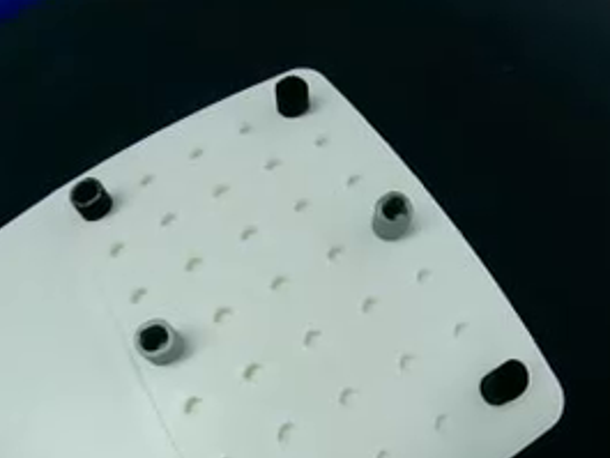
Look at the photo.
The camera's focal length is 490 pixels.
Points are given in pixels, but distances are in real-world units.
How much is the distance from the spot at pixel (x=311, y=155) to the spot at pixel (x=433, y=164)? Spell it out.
five centimetres

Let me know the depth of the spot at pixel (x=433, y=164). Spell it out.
eighteen centimetres

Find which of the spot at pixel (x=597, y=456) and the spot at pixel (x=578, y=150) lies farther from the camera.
the spot at pixel (x=578, y=150)

